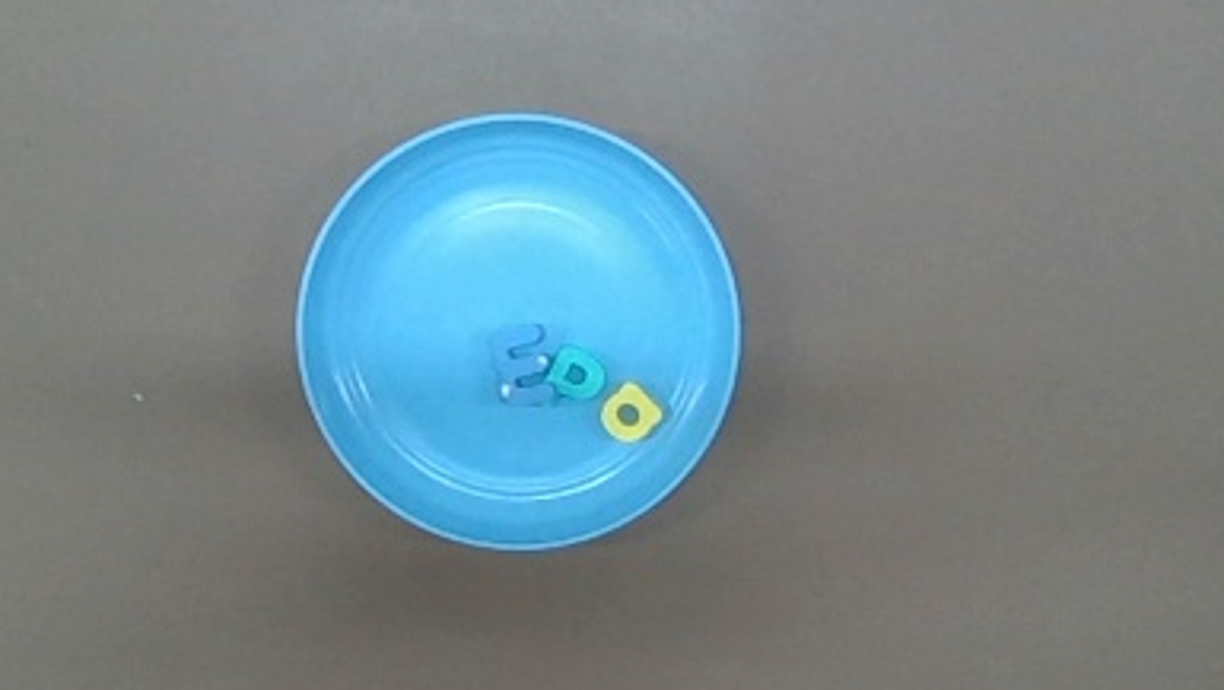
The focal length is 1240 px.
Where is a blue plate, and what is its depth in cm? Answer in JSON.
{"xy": [497, 224], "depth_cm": 55.6}
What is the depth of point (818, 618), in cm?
60.5
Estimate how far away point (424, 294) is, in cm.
56.1
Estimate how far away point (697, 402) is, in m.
0.56
